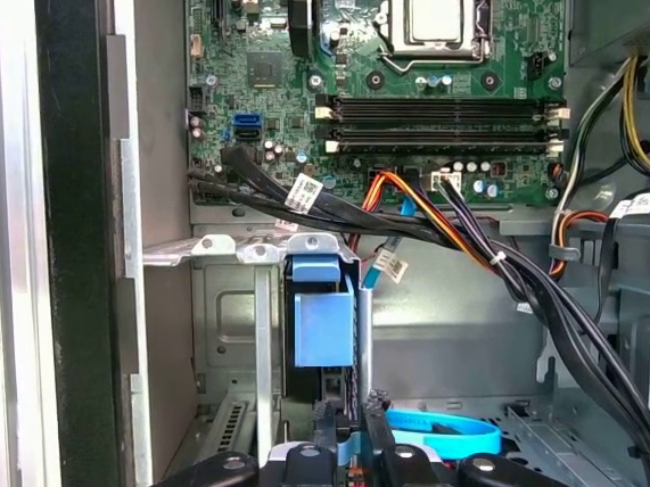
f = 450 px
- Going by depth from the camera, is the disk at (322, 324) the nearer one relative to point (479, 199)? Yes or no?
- Yes.
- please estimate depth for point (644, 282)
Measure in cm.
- 22.8 cm.
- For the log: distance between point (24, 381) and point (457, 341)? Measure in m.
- 0.312 m.
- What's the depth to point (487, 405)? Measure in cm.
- 32.3 cm.
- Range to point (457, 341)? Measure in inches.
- 12.7 in.
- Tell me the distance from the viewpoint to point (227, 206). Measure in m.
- 0.299 m.
